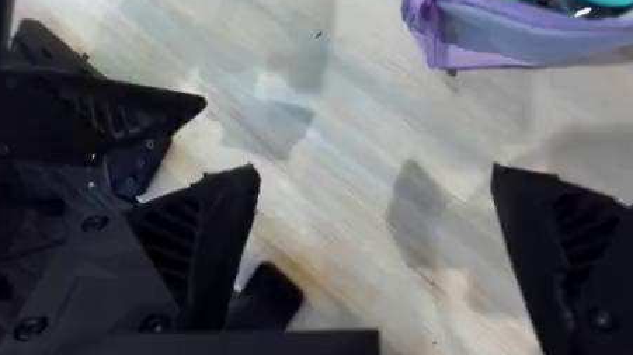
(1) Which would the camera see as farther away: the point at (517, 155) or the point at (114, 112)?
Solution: point at (517, 155)
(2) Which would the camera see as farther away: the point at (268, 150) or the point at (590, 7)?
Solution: point at (268, 150)
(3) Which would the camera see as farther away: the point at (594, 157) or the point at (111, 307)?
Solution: point at (594, 157)
